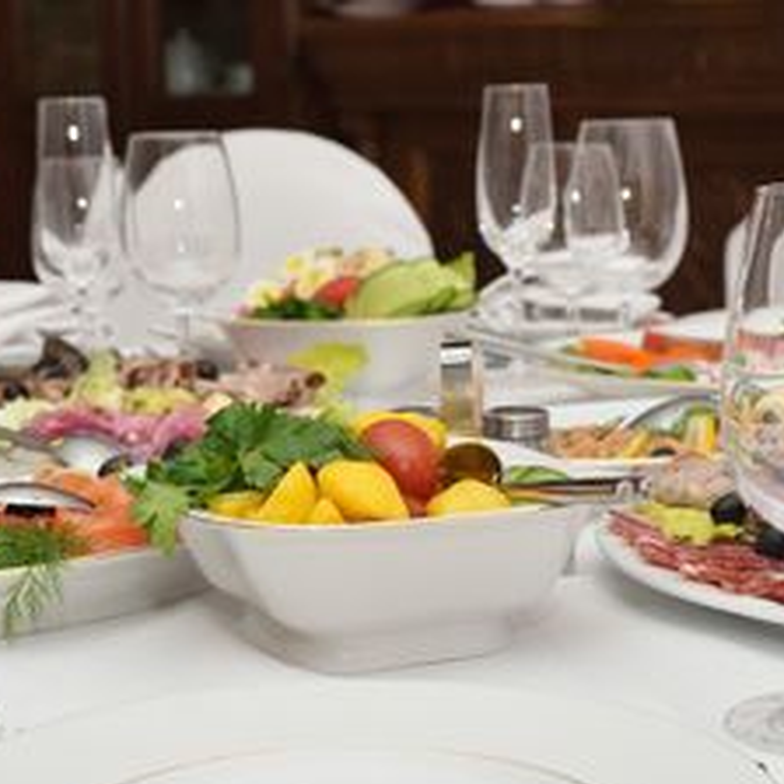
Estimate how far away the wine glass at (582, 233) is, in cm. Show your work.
Endpoints: (580, 139), (577, 328)
Actual size ≈ 18.8 cm
Size in the image = √((580 − 577)² + (328 − 139)²) = 189 px
Focal length ≈ 2100 px
Depth = focal length × actual size / size in the image = 2100 × 18.8 / 189 = 208.9 cm
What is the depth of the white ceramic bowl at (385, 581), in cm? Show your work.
Endpoints: (181, 541), (579, 536)
Actual size ≈ 21.2 cm
Size in the image = √((579 − 181)² + (541 − 536)²) = 398 px
Depth = focal length × actual size / size in the image = 2100 × 21.2 / 398 = 111.9 cm
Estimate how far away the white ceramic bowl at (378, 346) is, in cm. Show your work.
Endpoints: (227, 333), (463, 330)
Actual size ≈ 21.6 cm
Size in the image = √((463 − 227)² + (333 − 330)²) = 236 px
Depth = focal length × actual size / size in the image = 2100 × 21.6 / 236 = 192.2 cm
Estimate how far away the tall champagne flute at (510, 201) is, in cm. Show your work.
Endpoints: (515, 83), (515, 320)
Actual size ≈ 25.2 cm
Size in the image = 320 − 83 = 237 px
Depth = focal length × actual size / size in the image = 2100 × 25.2 / 237 = 223.3 cm
